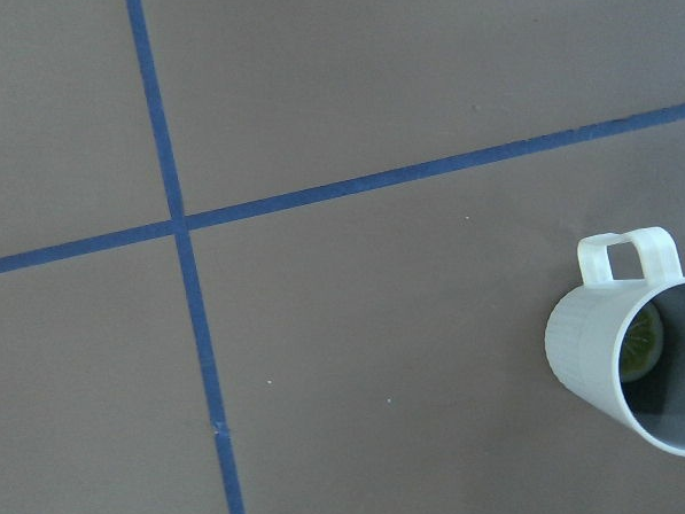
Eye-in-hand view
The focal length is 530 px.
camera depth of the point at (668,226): 13.8 in.
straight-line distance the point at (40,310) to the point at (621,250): 15.1 in.
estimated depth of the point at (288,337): 13.8 in.
